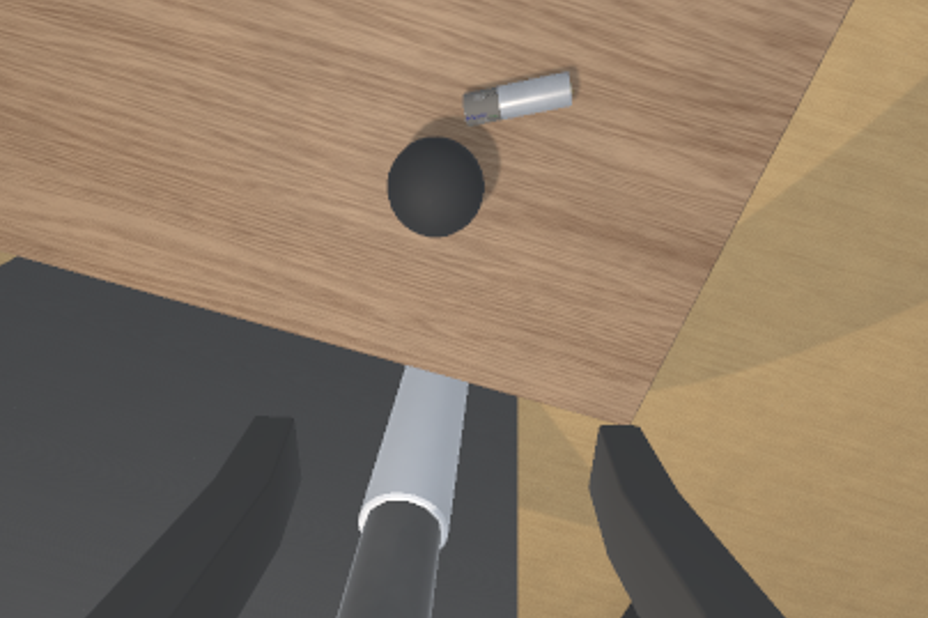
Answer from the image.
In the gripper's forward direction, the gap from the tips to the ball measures 29.1 cm.
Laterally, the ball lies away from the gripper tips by 1.0 cm left.
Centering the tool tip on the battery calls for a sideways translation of 4.2 cm right.
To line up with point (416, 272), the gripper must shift left.
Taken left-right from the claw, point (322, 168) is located 9.6 cm left.
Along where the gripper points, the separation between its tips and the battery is 33.1 cm.
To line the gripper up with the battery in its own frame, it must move 3.1 cm up.
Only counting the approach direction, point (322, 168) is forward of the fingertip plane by 36.4 cm.
